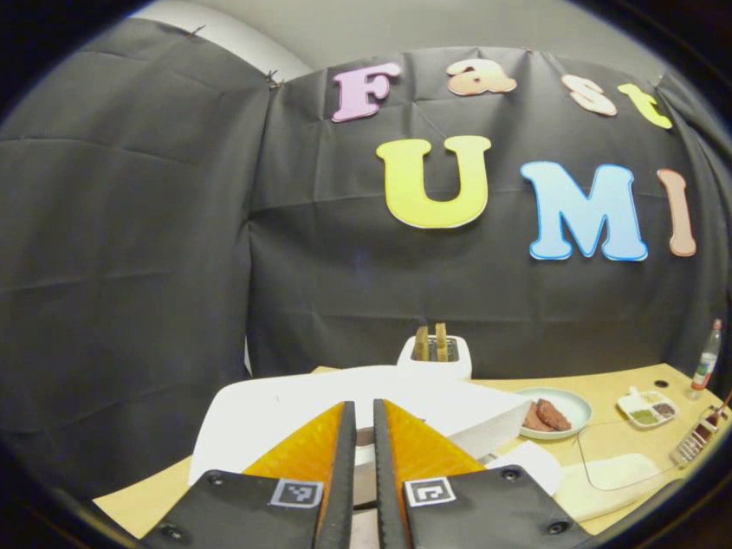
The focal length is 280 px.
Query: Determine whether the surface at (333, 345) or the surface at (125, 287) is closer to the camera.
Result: the surface at (125, 287)
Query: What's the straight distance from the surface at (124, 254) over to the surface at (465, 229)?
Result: 37.1 inches
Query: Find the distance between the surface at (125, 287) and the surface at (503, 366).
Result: 43.5 inches
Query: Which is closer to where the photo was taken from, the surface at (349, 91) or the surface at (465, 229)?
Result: the surface at (465, 229)
